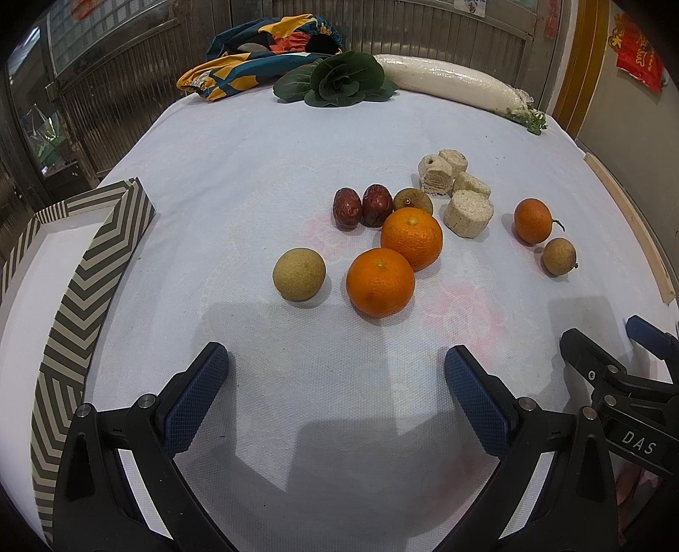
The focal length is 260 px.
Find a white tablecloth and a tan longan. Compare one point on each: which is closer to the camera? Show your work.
White tablecloth: at (255, 178), depth ≈ 18.9 cm
Tan longan: at (299, 275), depth ≈ 11.5 cm
Compare the depths: 11.5 < 18.9
Closer: tan longan
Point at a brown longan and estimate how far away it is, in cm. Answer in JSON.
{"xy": [413, 201], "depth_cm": 14.5}
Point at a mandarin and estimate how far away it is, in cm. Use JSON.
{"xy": [380, 283], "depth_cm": 10.8}
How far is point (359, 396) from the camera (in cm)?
10.4
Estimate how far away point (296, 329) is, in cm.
12.1
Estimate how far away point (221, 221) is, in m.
0.162
